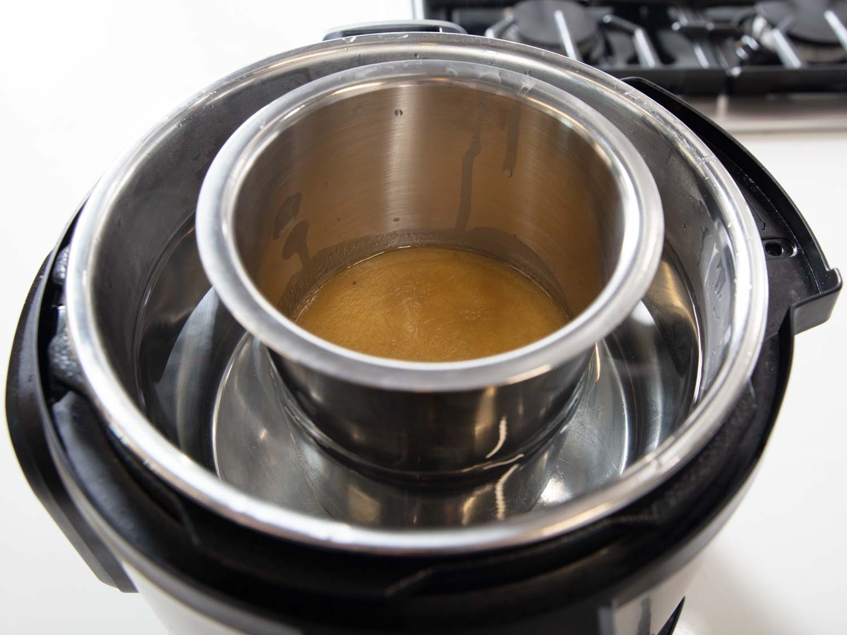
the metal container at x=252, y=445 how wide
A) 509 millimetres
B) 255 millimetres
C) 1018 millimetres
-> B)
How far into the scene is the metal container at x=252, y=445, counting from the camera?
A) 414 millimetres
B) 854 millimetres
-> A)
